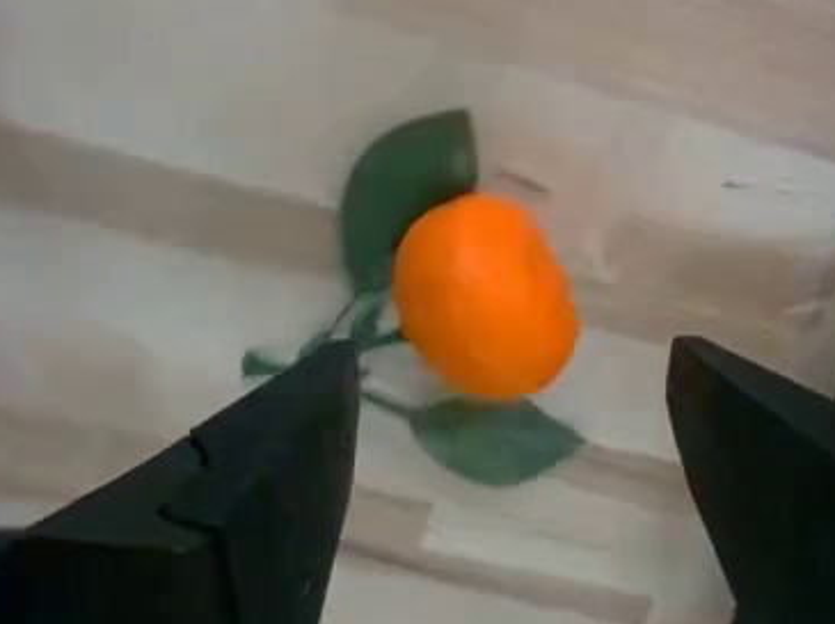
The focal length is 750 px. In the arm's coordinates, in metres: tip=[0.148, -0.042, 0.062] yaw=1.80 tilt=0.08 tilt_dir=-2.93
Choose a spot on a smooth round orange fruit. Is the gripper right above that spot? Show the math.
Smooth round orange fruit: pixel (481, 286)
Going straight down, the gripper lands at: (513, 289)
Gap right in the image ~ -0.007 m
Gap up in the image ~ 0.001 m
Image right, in the arm's axes = (cos(yaw), sin(yaw)) = (cos(1.80), sin(1.80)) = (-0.227, 0.974)
Image up, in the arm's axes = (-sin(yaw), cos(yaw)) = (-0.974, -0.227)
Move = gap right * image right + gap up * image up = -0.007 * (-0.227, 0.974) + 0.001 * (-0.974, -0.227) = (0.001, -0.007) m
Target = tip + move = (0.148, -0.042) + (0.001, -0.007) = (0.149, -0.049) m
Distance to move = sqrt(0.001**2 + (-0.007)**2) = 0.007 m
Lined up (within 0.02 m)? 0.007 < 0.02, so yes
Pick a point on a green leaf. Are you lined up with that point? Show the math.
Green leaf: pixel (415, 172)
Going straight down, the gripper lands at: (513, 289)
Gap right in the image ~ -0.022 m
Gap up in the image ~ 0.017 m
Image right, in the arm's axes = (cos(yaw), sin(yaw)) = (cos(1.80), sin(1.80)) = (-0.227, 0.974)
Image up, in the arm's axes = (-sin(yaw), cos(yaw)) = (-0.974, -0.227)
Move = gap right * image right + gap up * image up = -0.022 * (-0.227, 0.974) + 0.017 * (-0.974, -0.227) = (-0.012, -0.025) m
Target = tip + move = (0.148, -0.042) + (-0.012, -0.025) = (0.136, -0.067) m
Distance to move = sqrt((-0.012)**2 + (-0.025)**2) = 0.028 m
Lined up (within 0.02 m)? 0.028 >= 0.02, so no
